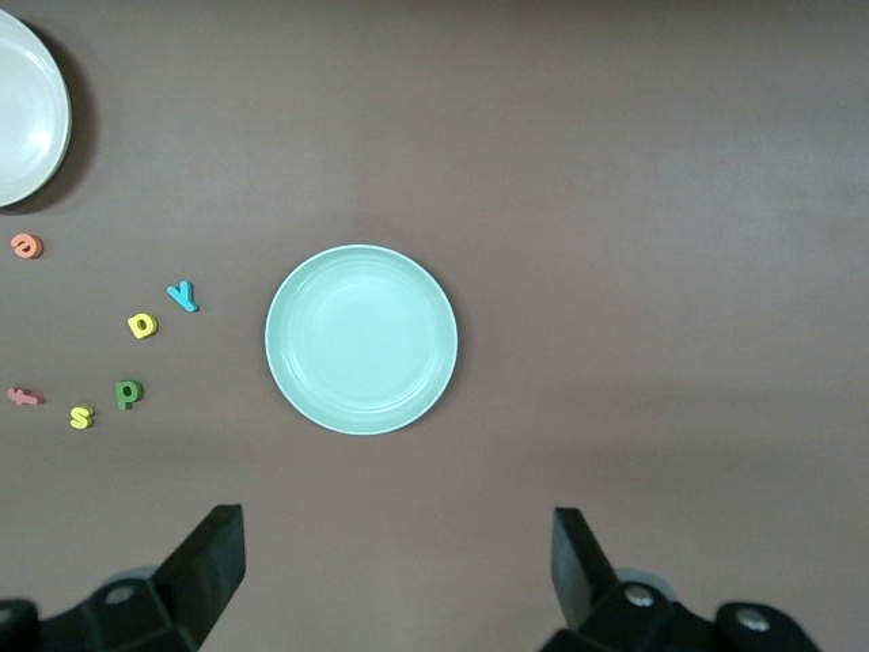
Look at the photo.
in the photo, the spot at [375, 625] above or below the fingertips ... below
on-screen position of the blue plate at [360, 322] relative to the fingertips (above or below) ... above
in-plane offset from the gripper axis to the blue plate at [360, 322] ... 0.07 metres left, then 0.02 metres up
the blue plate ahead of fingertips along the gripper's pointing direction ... 0.40 metres
